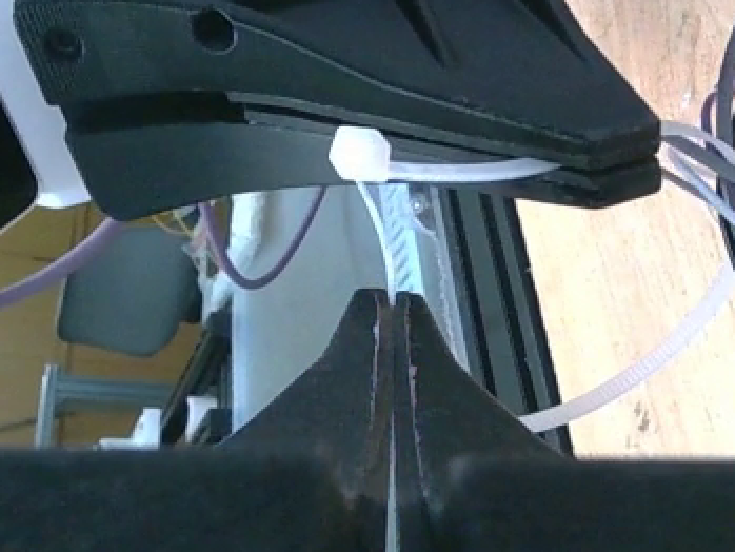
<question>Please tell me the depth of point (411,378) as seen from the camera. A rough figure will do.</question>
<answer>Roughly 10 centimeters</answer>
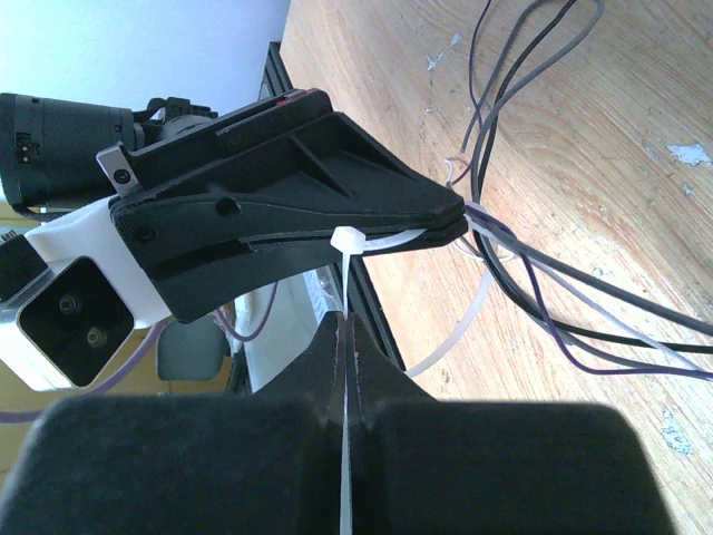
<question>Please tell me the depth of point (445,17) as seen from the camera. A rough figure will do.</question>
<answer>Roughly 31 centimeters</answer>
